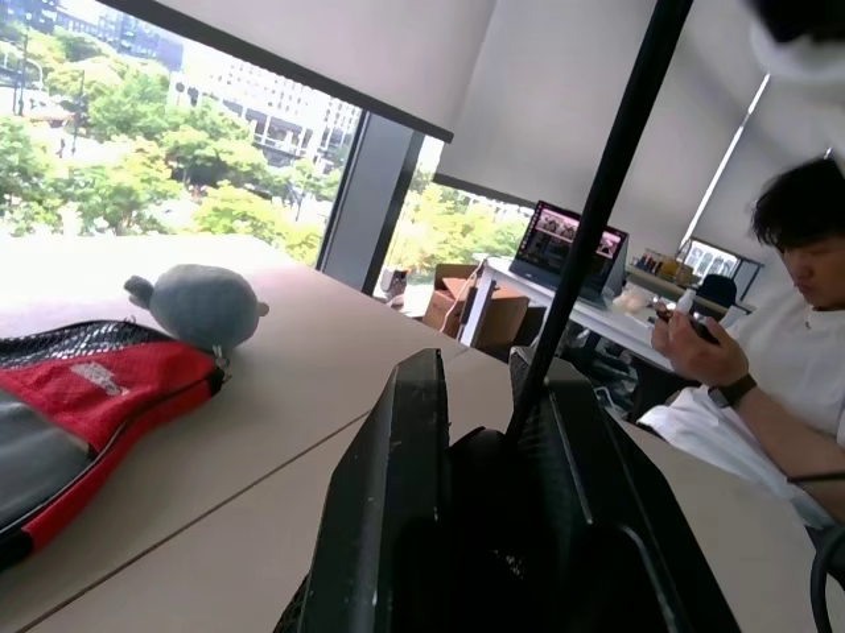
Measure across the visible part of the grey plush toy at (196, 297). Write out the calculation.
Actual size ≈ 7.8 cm
Opposite edges: (166, 271), (246, 340)
Size in pixels = √((246 − 166)² + (340 − 271)²) = 106 px
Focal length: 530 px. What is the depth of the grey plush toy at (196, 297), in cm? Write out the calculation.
Distance from the camera = focal length × actual size / size in pixels = 530 × 7.8 / 106 = 39.0 cm
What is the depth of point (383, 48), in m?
0.958
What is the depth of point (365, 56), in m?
0.920
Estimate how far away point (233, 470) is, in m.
0.309
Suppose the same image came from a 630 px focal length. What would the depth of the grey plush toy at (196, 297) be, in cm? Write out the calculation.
Distance from the camera = focal length × actual size / size in pixels = 630 × 7.8 / 106 = 46.4 cm
